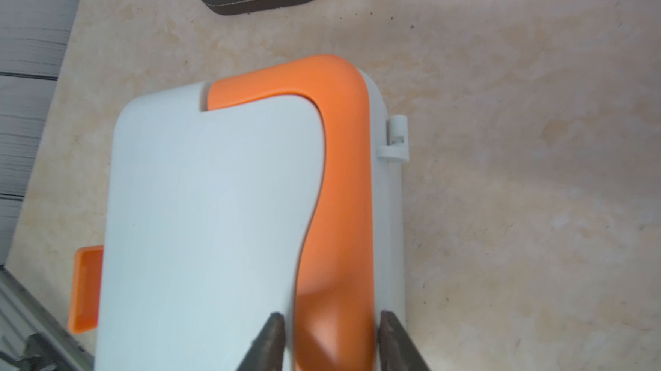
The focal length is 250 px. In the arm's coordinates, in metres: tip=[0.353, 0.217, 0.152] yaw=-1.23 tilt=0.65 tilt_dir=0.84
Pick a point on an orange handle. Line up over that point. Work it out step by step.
Orange handle: pixel (89, 256)
Where the gripper would land: (336, 312)
Gap right in the image ~ -0.156 m
Gap up in the image ~ 0.006 m
Image right, in the arm's axes = (cos(yaw), sin(yaw)) = (cos(-1.23), sin(-1.23)) = (0.334, -0.942)
Image up, in the arm's axes = (-sin(yaw), cos(yaw)) = (0.942, 0.334)
Move = gap right * image right + gap up * image up = -0.156 * (0.334, -0.942) + 0.006 * (0.942, 0.334) = (-0.046, 0.149) m
Goal = tip + move = (0.353, 0.217) + (-0.046, 0.149) = (0.307, 0.366) m
Distance to move = sqrt((-0.046)**2 + 0.149**2) = 0.156 m
Lined up before the move (within 0.02 m)? 0.156 >= 0.02, so no
